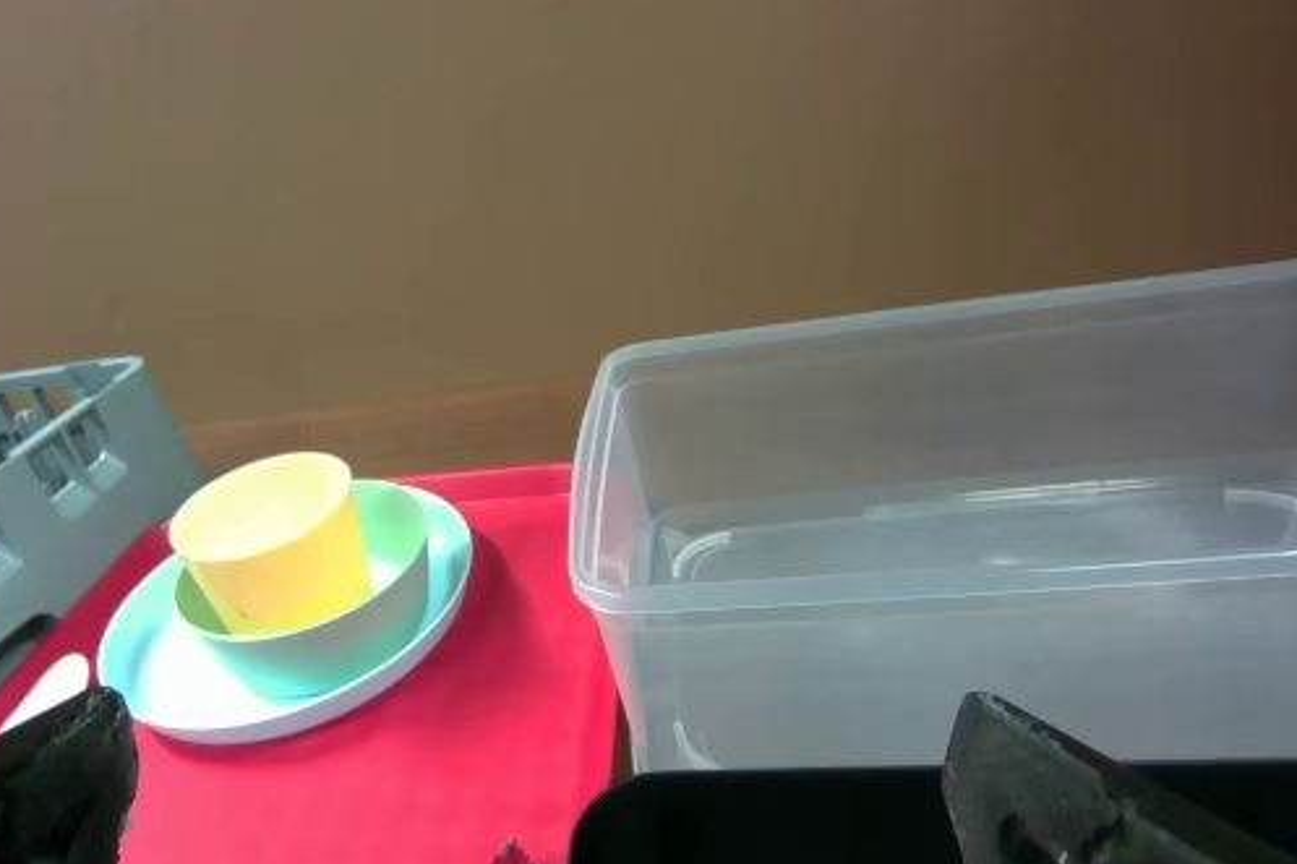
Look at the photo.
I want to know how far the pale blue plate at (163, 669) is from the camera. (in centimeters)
approximately 39.9 cm
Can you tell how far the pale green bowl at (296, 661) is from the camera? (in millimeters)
approximately 348 mm
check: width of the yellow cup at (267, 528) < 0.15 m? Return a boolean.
true
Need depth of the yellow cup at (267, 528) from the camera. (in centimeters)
approximately 34.0 cm
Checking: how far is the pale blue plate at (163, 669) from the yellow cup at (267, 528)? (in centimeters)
approximately 11.7 cm
